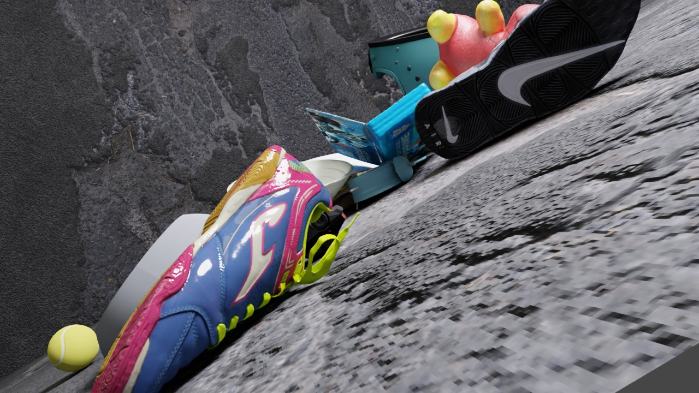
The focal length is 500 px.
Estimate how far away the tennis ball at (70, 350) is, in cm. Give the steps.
Endpoints: (47, 348), (99, 348)
True size: about 7.5 cm
Size in pixels = 99 - 47 = 52 px
Distance = focal length * true size / size in pixels = 500 * 7.5 / 52 = 72.1 cm
